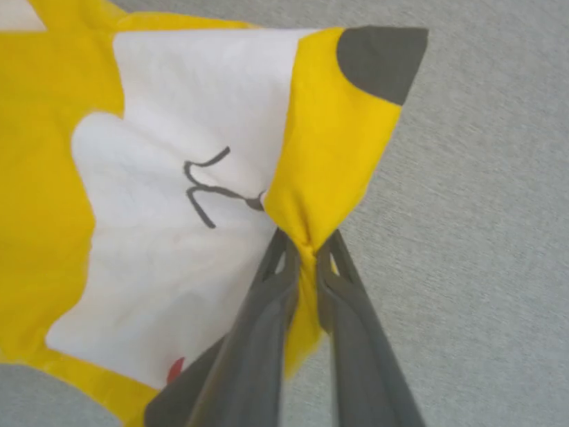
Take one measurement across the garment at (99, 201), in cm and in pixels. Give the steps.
Physical size ≈ 16.5 cm
Opposite edges: (66, 380), (134, 13)
Size in pixels = √((134 − 66)² + (380 − 13)²) = 373 px
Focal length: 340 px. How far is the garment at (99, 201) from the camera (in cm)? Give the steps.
Distance = focal length × physical size ÷ size in pixels = 340 × 16.5 ÷ 373 = 15.0 cm
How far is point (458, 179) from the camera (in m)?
0.18
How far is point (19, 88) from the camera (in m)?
0.14
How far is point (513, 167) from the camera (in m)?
0.19
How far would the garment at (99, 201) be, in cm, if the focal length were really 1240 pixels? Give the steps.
Distance = focal length × physical size ÷ size in pixels = 1240 × 16.5 ÷ 373 = 54.9 cm
